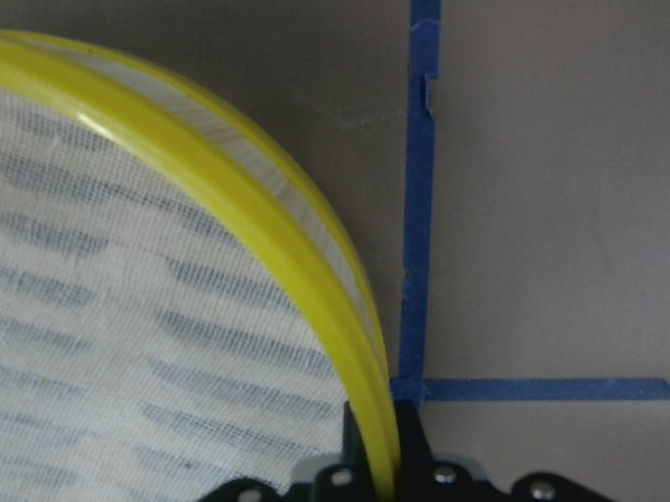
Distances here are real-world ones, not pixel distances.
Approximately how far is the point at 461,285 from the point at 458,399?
0.162 feet

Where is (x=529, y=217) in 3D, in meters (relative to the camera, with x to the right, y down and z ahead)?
(0.071, -0.012, 0.190)

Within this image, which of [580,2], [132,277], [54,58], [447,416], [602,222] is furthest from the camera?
[447,416]

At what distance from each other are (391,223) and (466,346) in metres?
0.059

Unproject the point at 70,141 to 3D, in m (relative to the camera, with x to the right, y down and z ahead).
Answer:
(-0.068, -0.028, 0.134)

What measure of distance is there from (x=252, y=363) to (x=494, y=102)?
11.8 centimetres

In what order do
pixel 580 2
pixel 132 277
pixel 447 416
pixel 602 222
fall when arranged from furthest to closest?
pixel 447 416 → pixel 602 222 → pixel 580 2 → pixel 132 277

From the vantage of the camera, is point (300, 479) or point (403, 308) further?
point (403, 308)

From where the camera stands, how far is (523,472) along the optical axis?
22.2 cm

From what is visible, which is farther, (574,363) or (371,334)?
(574,363)

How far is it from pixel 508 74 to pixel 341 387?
0.117 metres

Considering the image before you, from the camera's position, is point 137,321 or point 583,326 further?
point 583,326

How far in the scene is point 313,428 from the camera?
0.159 meters

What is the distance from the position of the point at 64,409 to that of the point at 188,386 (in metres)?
0.041

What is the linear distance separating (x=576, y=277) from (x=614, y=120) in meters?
0.058

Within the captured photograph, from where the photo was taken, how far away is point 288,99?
0.587ft

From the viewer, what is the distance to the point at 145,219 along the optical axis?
14.1 cm

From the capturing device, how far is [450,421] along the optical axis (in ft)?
0.707

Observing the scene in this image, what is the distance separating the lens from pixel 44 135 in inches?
5.28

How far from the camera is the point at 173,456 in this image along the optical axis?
0.539 ft

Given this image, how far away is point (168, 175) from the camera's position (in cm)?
10.0

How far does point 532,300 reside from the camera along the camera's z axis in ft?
0.654

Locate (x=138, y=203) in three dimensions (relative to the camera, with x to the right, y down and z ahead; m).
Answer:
(-0.052, -0.013, 0.139)
